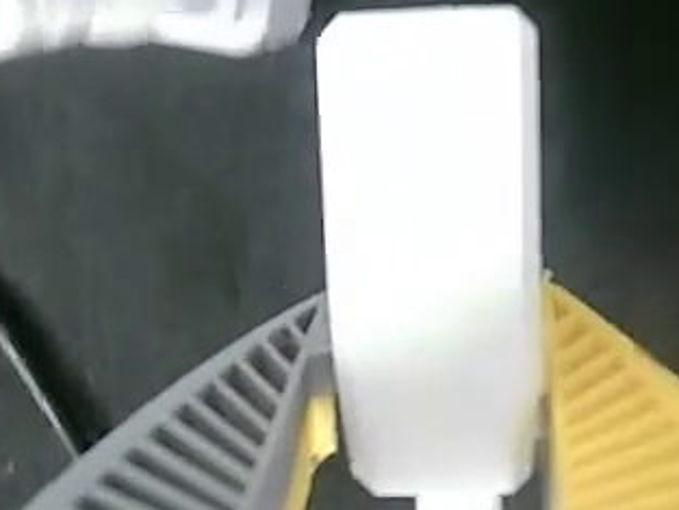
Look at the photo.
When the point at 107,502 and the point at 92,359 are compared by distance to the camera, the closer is the point at 107,502.
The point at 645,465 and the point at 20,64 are 0.12 m apart.
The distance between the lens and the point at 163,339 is 0.18 m.
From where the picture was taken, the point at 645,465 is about 0.10 m away.
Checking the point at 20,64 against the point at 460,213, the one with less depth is the point at 460,213.
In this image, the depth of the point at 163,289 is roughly 0.17 m.
